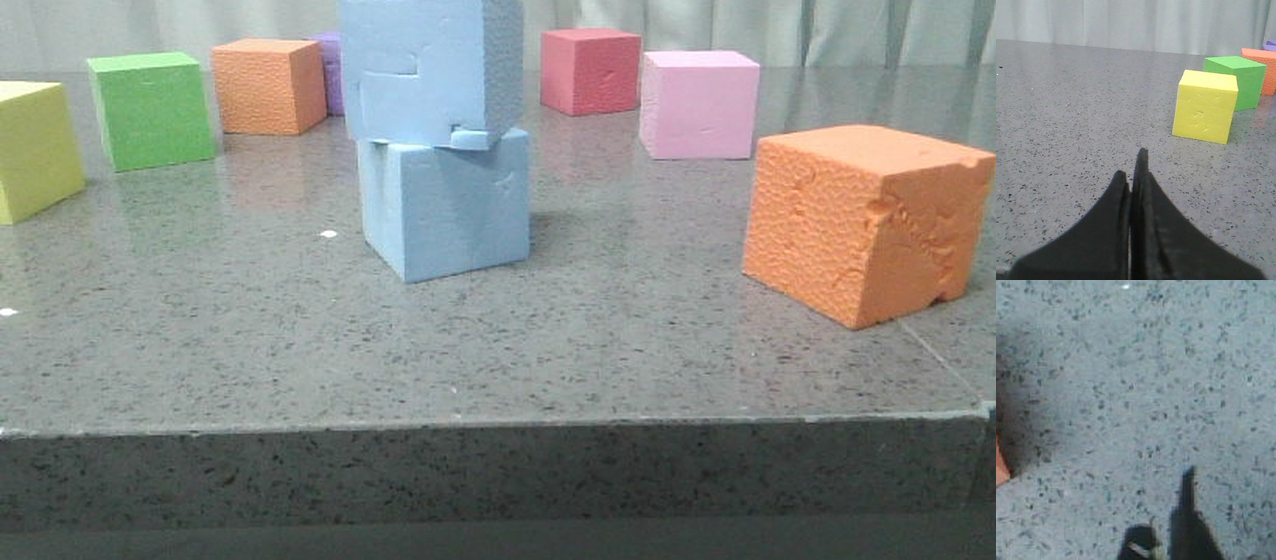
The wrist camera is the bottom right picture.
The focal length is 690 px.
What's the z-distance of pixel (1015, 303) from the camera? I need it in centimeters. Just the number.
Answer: 27.1
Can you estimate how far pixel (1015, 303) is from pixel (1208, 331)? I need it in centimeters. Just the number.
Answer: 7.6
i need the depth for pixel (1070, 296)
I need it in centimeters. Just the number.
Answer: 27.0
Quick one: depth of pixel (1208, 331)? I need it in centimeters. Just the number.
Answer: 26.2
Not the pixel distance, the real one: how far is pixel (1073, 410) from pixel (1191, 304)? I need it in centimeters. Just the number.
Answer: 6.1
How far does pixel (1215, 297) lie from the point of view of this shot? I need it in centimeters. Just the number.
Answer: 26.6
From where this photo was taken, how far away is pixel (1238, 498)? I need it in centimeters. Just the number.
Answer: 24.3
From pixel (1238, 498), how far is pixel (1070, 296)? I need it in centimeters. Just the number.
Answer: 10.1
